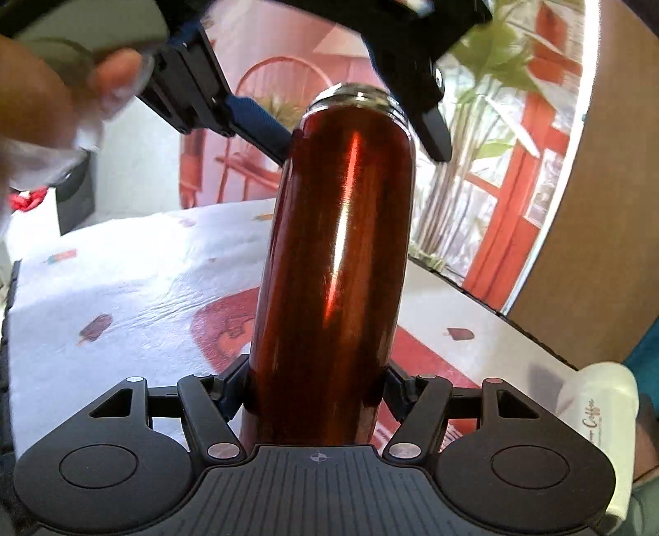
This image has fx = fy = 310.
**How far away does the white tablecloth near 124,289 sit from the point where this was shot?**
about 10.9 in

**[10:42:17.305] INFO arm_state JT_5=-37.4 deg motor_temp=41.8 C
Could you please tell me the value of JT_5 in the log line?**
-37.4 deg

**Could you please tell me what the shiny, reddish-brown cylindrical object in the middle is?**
A metallic bottle or flask

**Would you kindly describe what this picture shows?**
A black gripper is positioned around a shiny reddish-brown bottle on a table with a white printed cover, with a hand at the left, a cream-coloured container at the right and a colourful printed scene behind.

